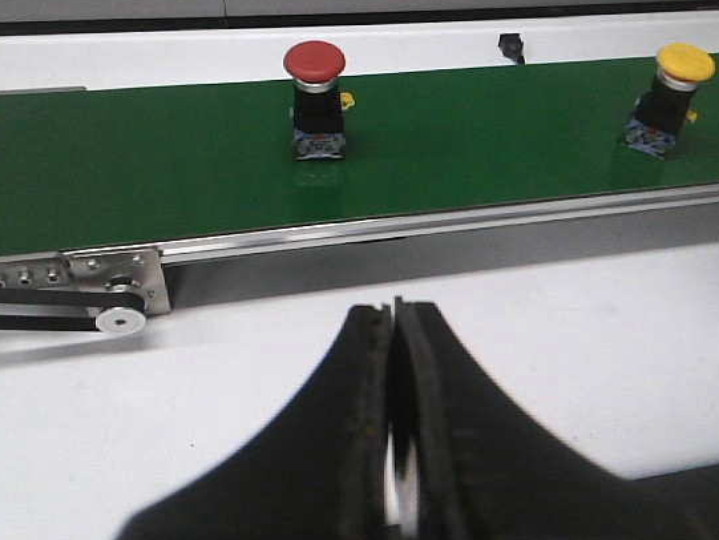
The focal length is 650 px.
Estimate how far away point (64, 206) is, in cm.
39.9
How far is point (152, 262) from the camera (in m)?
0.391
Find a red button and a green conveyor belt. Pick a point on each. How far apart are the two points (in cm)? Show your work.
Red button: pixel (315, 60), depth: about 40.4 cm
Green conveyor belt: pixel (83, 169), depth: about 42.1 cm
Difference across the image: about 16.5 cm
Depth difference = 42.1 - 40.4 = 1.7 cm
Distance = sqrt(difference across the image^2 + depth difference^2) = sqrt(16.5^2 + 1.7^2) = 16.6 cm
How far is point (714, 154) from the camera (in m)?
0.477
